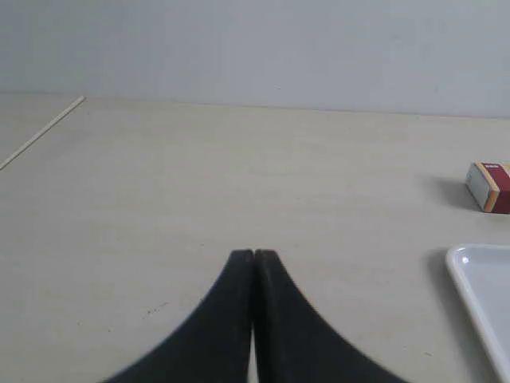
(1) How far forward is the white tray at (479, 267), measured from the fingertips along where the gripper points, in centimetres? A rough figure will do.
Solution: About 21 cm.
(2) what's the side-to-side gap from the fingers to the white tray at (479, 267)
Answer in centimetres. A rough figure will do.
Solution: Right by 21 cm.
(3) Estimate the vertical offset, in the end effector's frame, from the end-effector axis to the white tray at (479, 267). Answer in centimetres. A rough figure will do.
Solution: Down by 14 cm.
